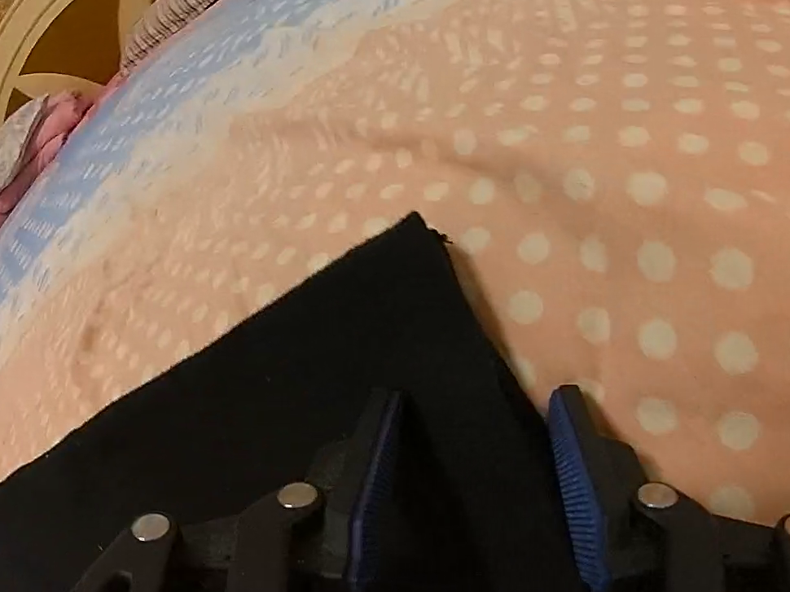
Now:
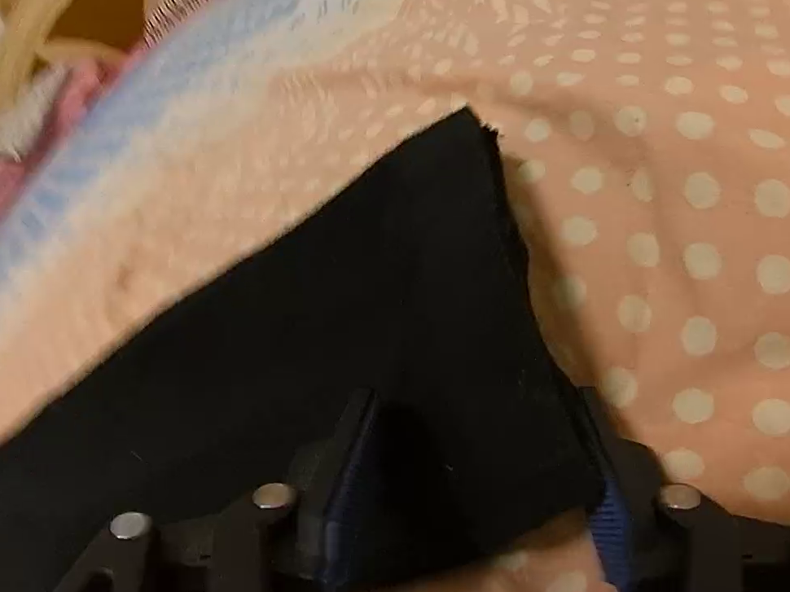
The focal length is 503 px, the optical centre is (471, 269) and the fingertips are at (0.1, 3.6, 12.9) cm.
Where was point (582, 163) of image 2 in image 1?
[529, 229]
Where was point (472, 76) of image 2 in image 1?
[417, 133]
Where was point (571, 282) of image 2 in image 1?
[520, 363]
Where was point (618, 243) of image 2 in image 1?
[567, 319]
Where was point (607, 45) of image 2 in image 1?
[561, 89]
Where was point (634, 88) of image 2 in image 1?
[585, 142]
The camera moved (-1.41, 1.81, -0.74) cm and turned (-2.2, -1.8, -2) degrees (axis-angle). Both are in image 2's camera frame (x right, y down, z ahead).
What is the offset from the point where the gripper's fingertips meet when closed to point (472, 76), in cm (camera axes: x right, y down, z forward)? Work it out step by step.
Same point in image 1: (417, 133)
Lens distortion: too large to triangulate
Depth by eye ≈ 21.7 cm
Right of the camera ≈ 0.1 cm
Down from the camera ≈ -8.8 cm
From the fingertips = (right, down, depth) - fingertips = (0.1, -8.8, 21.7) - (0.1, 3.6, 12.9) = (0.0, -12.4, 8.8) cm
Is that point where the fingertips would close? no
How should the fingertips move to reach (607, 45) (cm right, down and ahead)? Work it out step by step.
Same point in image 1: (561, 89)
Lens distortion: too large to triangulate
Depth by eye ≈ 19.6 cm
Right of the camera ≈ 5.9 cm
Down from the camera ≈ -9.7 cm
From the fingertips = (right, down, depth) - fingertips = (5.9, -9.7, 19.6) - (0.1, 3.6, 12.9) = (5.8, -13.3, 6.7) cm
Is that point where the fingertips would close? no
